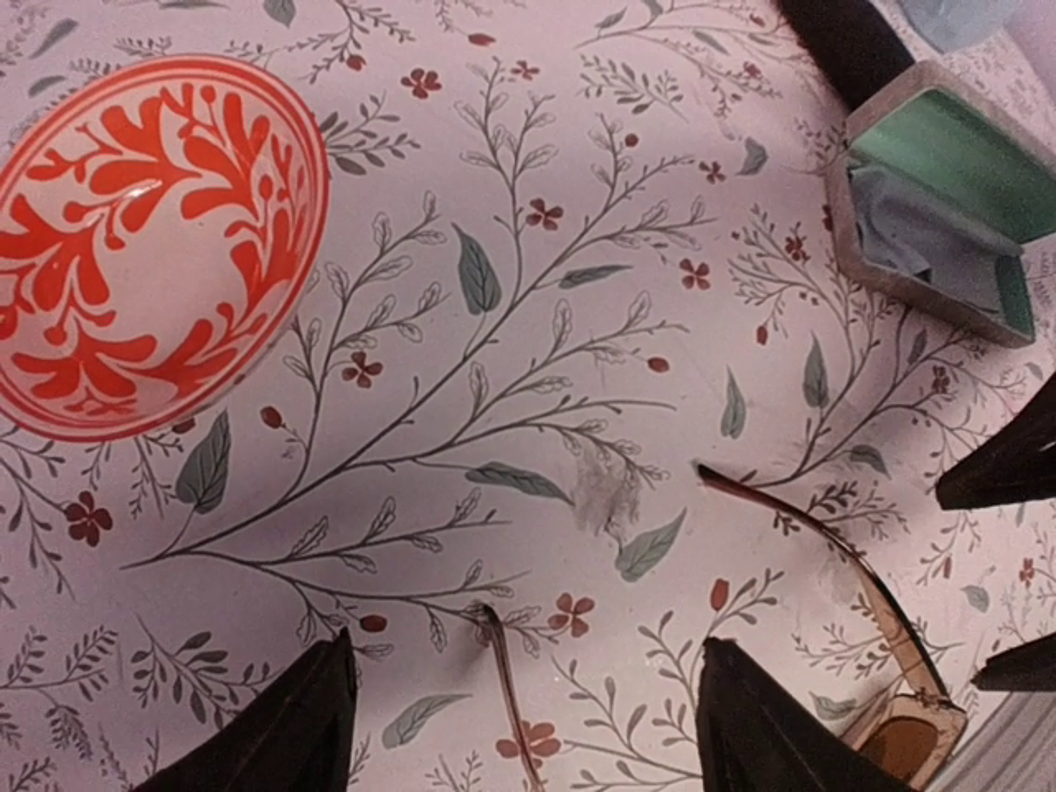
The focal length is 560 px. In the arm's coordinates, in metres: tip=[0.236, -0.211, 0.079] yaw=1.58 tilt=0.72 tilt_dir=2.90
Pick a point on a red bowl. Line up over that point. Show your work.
Red bowl: pixel (162, 202)
Where the gripper would land: (474, 615)
Gap right in the picture ≈ -0.112 m
Gap up in the picture ≈ 0.126 m
Picture right, in the arm's axes = (cos(yaw), sin(yaw)) = (cos(1.58), sin(1.58)) = (-0.009, 1.000)
Picture up, in the arm's axes = (-sin(yaw), cos(yaw)) = (-1.000, -0.009)
Move = gap right × picture right + gap up × picture up = -0.112 × (-0.009, 1.000) + 0.126 × (-1.000, -0.009) = (-0.125, -0.113) m
Target = tip + move = (0.236, -0.211) + (-0.125, -0.113) = (0.111, -0.324) m
Length of the move = √((-0.125)² + (-0.113)²) = 0.169 m
Lined up already (within 0.02 m)? 0.169 ≥ 0.02, so no
